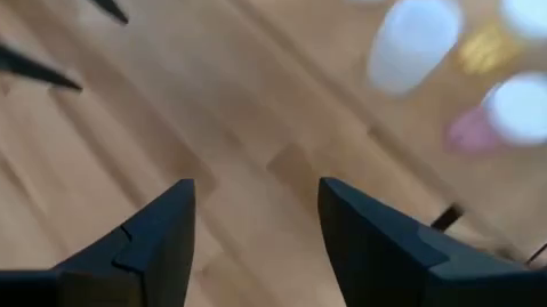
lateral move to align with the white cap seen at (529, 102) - Right 0.111 m
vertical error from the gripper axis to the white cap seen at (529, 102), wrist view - Up 0.014 m
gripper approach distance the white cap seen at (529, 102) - 0.048 m
